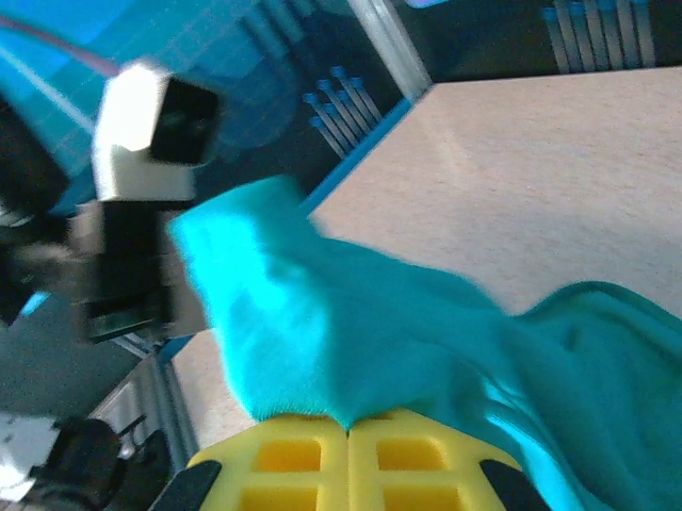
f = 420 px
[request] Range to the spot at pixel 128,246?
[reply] around 7.3 inches
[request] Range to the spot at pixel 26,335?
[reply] around 26.0 inches
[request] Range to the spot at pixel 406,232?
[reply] around 21.9 inches
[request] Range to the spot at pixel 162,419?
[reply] around 23.7 inches
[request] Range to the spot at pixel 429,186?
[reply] around 23.4 inches
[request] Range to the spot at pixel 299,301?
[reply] around 3.2 inches
